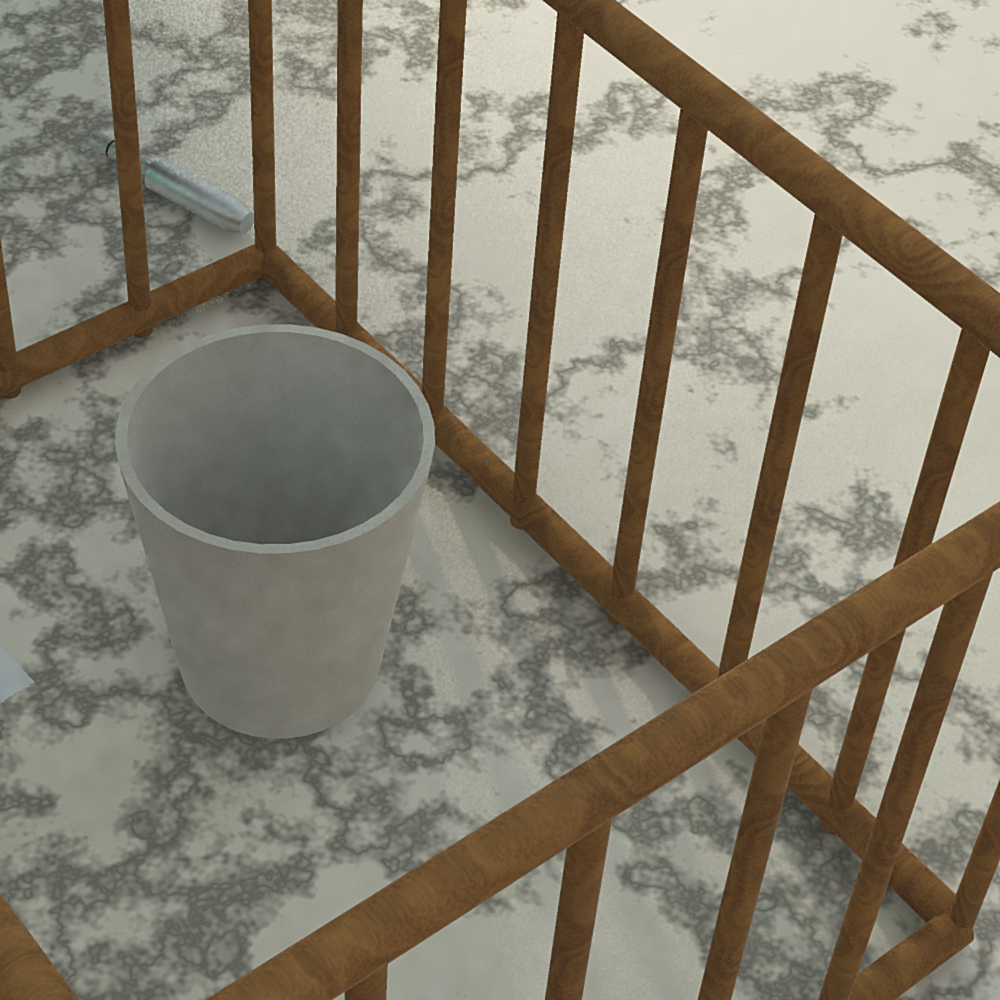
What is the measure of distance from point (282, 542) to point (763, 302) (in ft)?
0.678

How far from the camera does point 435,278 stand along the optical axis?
0.670m

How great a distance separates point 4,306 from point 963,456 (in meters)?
0.307

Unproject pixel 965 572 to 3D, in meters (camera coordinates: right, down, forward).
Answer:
(0.089, 0.014, 0.433)

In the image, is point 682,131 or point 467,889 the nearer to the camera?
point 467,889

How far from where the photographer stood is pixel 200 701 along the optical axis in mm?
640

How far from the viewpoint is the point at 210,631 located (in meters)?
0.599

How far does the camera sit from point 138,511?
57.9cm

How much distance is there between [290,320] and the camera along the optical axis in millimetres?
755

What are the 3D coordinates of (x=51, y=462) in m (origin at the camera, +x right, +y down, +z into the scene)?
(-0.140, -0.012, 0.706)

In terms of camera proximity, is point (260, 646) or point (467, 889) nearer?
point (467, 889)

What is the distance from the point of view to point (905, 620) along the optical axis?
1.398 ft

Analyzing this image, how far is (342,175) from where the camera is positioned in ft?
2.256

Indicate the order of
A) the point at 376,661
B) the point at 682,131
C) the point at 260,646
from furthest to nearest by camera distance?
the point at 376,661 → the point at 260,646 → the point at 682,131

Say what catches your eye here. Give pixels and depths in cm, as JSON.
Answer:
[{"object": "cup", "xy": [276, 477], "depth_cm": 64.7}]

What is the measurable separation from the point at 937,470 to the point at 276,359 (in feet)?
0.634

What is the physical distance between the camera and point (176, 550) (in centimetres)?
57.4

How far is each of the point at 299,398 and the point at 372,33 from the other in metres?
0.280
